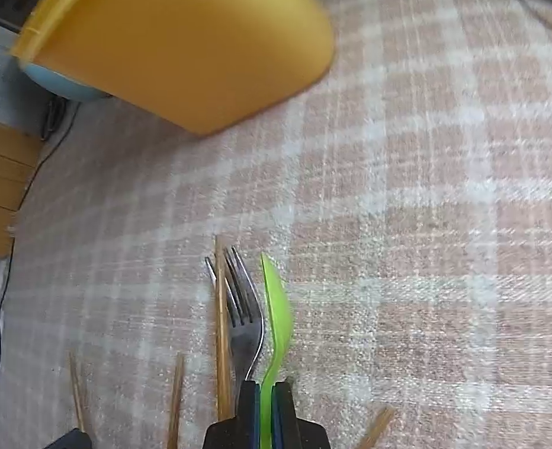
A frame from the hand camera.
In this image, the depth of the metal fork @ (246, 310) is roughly 16.8 cm.
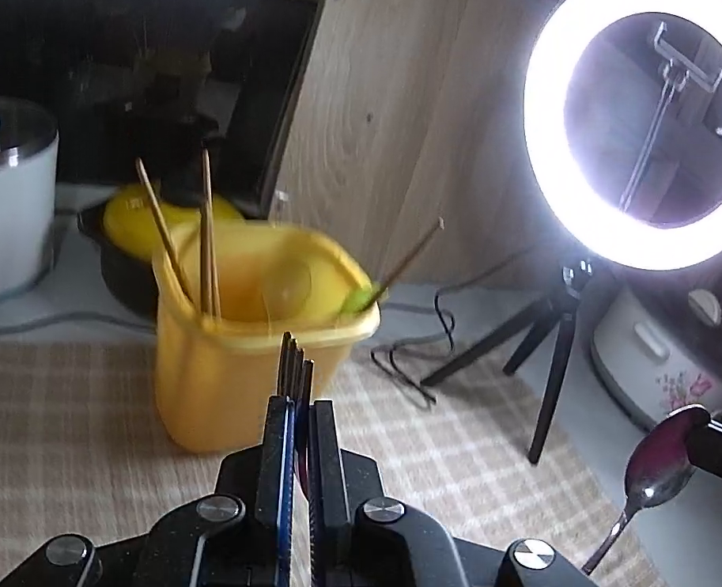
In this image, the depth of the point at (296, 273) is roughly 38.3 cm.
